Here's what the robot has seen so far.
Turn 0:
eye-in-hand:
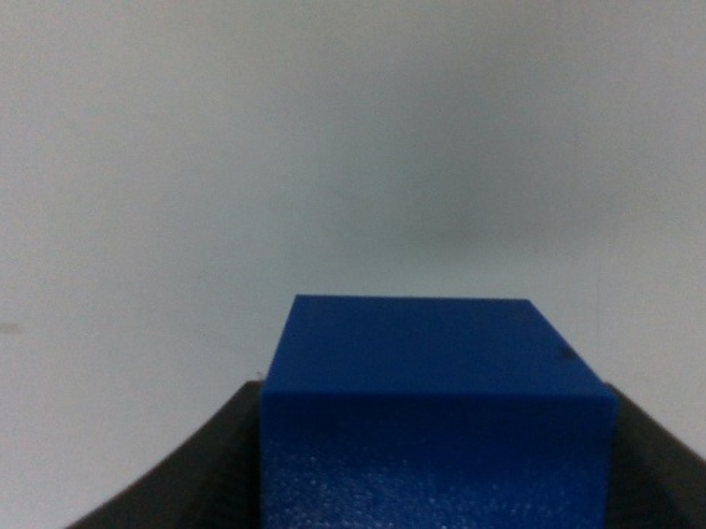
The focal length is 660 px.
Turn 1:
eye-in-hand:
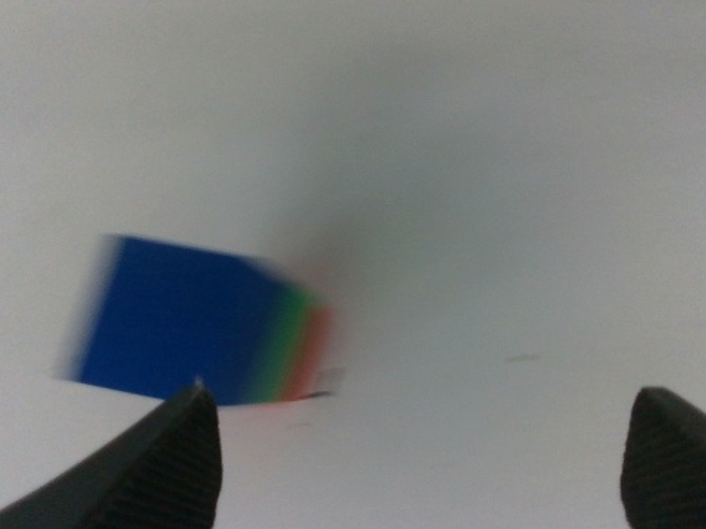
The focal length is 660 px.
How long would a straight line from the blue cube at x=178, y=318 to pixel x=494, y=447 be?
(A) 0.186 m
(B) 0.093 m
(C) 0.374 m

(A)

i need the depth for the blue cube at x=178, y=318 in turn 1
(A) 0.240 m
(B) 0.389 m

(A)

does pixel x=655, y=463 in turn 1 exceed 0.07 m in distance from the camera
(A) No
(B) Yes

(B)

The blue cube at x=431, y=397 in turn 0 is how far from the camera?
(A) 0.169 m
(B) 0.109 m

(B)

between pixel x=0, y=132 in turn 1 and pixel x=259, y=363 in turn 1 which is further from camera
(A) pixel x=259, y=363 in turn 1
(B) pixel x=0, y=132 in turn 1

(B)

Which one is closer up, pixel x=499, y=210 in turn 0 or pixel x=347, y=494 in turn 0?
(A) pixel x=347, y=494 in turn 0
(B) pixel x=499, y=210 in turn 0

(A)

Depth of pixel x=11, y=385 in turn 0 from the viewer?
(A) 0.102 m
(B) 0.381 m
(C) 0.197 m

(C)

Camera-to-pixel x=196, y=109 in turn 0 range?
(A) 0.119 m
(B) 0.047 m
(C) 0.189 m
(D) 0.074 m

(C)

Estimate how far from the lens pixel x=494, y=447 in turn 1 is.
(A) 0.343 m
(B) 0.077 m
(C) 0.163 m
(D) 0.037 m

(A)

